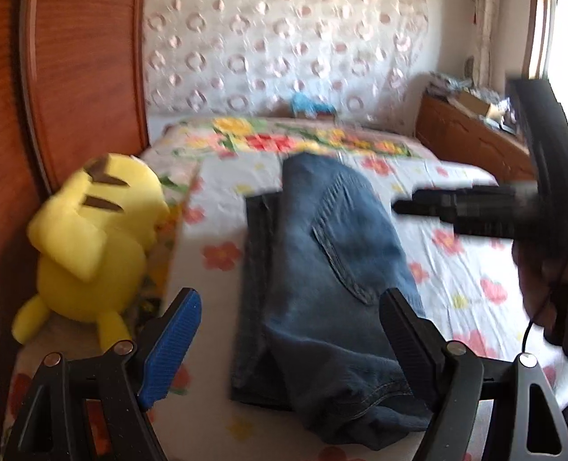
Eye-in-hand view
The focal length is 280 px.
Operator: Compared with the surface at [364, 79], is the flowered blanket at [296, 142] farther from the camera? Reply YES or NO.
Robot: NO
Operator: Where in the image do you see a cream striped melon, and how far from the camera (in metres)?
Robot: no cream striped melon visible
